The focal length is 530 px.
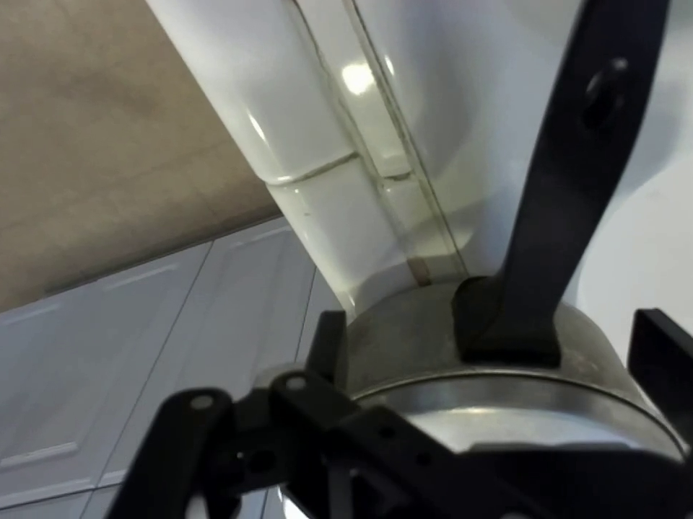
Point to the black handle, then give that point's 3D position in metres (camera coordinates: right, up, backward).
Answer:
(574,184), at (0.054, 0.018, -0.120)

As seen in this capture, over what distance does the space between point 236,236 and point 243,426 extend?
3.841 feet

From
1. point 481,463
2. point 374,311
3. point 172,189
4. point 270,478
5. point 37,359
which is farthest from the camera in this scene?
point 172,189

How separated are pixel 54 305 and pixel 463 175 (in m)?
1.46

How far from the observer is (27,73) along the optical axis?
1.21 metres

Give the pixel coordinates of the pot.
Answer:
[512,396]

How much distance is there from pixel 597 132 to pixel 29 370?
4.315 feet

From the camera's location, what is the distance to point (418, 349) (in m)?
0.18

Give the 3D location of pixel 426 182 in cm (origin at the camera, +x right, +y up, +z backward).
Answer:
(2.8, 2.7, -18.6)

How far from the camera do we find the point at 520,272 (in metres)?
0.14

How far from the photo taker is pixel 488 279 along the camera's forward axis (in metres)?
0.18

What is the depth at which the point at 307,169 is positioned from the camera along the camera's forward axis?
7.33 inches

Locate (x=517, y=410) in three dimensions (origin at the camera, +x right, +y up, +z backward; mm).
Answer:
(51, -45, -154)

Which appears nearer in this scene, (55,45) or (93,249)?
(55,45)

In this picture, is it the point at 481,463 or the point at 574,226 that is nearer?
the point at 481,463

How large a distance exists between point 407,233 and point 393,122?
0.152 feet

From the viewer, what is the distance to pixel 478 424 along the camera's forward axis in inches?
6.19

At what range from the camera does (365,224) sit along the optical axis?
200 millimetres

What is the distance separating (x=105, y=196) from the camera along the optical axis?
1.39m
